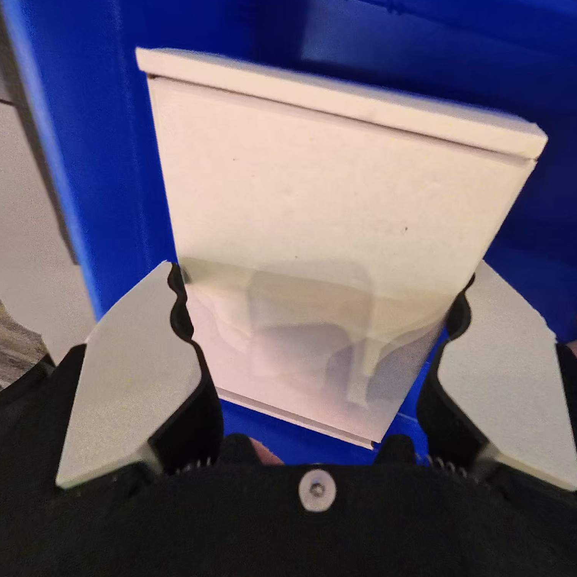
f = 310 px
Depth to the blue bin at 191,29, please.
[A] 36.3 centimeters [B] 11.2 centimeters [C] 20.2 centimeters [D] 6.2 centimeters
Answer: [B] 11.2 centimeters
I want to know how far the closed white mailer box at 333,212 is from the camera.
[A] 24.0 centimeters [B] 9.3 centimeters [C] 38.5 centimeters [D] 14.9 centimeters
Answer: [B] 9.3 centimeters
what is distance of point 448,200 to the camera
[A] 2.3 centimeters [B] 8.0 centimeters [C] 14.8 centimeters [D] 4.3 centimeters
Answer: [B] 8.0 centimeters
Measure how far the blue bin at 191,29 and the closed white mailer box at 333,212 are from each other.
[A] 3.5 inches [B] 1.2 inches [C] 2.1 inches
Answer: [A] 3.5 inches
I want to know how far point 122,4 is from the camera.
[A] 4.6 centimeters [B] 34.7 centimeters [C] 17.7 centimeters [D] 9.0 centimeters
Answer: [D] 9.0 centimeters
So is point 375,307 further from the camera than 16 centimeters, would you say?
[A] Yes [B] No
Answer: [B] No
